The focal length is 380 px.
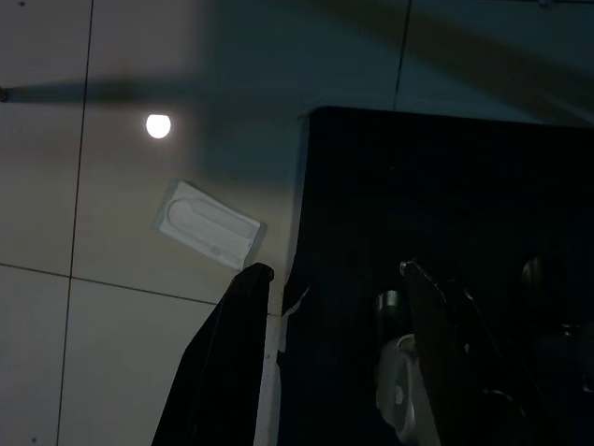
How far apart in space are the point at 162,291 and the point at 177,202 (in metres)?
0.17

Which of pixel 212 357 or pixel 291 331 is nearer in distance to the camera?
pixel 212 357

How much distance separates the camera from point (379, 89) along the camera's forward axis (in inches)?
25.57

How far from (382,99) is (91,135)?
1.796ft

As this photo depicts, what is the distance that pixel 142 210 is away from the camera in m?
0.72

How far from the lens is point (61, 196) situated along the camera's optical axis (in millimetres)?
748

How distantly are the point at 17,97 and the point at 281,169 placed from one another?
54.5 cm

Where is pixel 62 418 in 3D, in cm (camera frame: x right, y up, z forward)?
(-47.7, -39.7, 77.9)

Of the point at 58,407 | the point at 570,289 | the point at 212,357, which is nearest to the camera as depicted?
the point at 212,357

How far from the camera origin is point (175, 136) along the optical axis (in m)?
0.71

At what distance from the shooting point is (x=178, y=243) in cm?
71.8

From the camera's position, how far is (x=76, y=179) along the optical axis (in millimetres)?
742

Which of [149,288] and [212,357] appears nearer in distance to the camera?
[212,357]

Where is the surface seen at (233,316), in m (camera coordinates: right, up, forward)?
(-0.013, -0.020, 0.080)

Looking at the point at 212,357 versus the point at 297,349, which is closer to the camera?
the point at 212,357

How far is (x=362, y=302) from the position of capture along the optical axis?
0.68 m

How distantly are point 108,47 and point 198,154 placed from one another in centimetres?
27.2

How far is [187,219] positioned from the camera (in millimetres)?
712

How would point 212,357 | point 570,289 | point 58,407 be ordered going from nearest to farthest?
point 212,357, point 570,289, point 58,407

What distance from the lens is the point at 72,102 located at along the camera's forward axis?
0.73 meters

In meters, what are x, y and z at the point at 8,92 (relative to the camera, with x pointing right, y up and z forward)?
(-0.564, 0.257, 0.752)

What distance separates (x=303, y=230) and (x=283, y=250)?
0.05 meters

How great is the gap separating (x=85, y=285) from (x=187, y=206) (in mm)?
266
